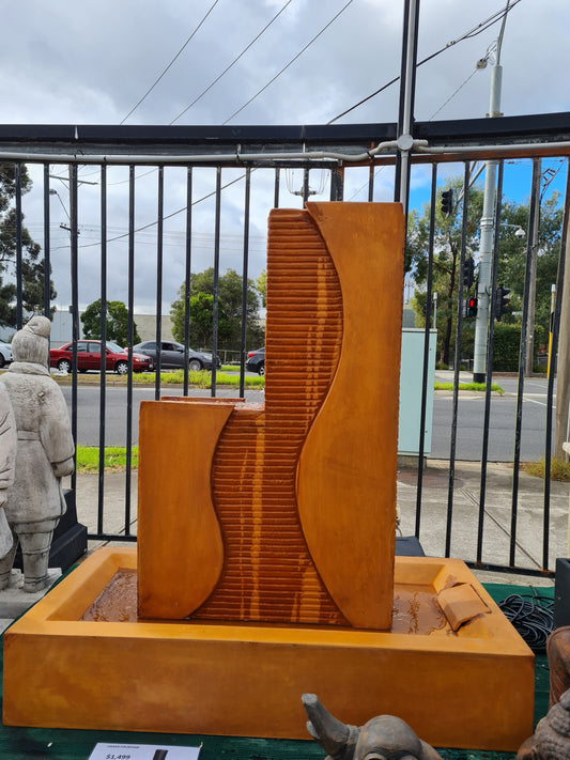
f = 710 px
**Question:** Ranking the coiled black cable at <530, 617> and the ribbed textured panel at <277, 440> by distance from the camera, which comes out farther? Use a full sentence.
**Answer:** Out of the coiled black cable at <530, 617> and the ribbed textured panel at <277, 440>, the one further from the camera is the coiled black cable.

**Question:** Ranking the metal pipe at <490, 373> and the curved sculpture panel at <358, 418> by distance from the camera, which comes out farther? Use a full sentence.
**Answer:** Out of the metal pipe at <490, 373> and the curved sculpture panel at <358, 418>, the one further from the camera is the metal pipe.

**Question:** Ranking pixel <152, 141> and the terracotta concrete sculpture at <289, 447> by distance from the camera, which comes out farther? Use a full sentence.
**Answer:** Out of pixel <152, 141> and the terracotta concrete sculpture at <289, 447>, the one further from the camera is pixel <152, 141>.

